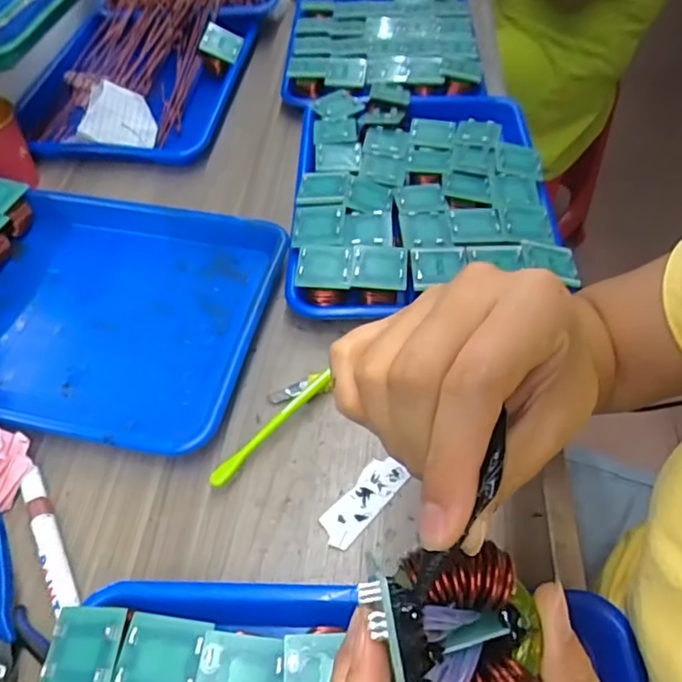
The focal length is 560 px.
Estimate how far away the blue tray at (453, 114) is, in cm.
56.5
